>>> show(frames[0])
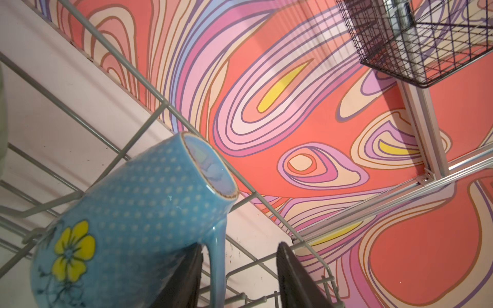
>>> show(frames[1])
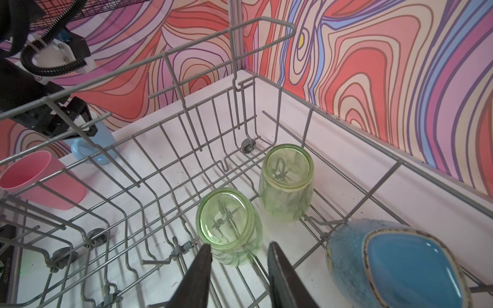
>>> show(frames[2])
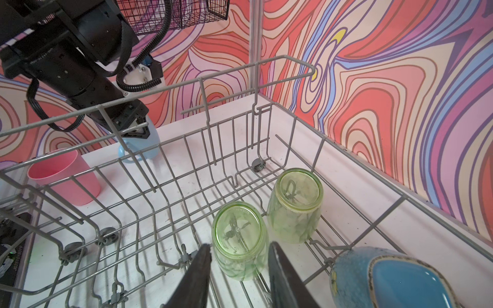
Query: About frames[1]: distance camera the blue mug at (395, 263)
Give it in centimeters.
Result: 11.2
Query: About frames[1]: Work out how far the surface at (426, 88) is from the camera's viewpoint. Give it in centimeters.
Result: 32.5
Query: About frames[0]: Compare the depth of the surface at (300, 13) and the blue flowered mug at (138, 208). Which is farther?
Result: surface at (300, 13)
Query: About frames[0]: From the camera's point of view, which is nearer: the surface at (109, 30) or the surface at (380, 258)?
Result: surface at (109, 30)
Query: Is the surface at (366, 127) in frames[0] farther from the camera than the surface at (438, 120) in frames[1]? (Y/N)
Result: Y
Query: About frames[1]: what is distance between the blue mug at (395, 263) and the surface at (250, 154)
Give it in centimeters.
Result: 31.1
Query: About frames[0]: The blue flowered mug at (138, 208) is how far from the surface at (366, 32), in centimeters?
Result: 45.7
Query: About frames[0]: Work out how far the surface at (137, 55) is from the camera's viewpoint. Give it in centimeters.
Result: 35.1
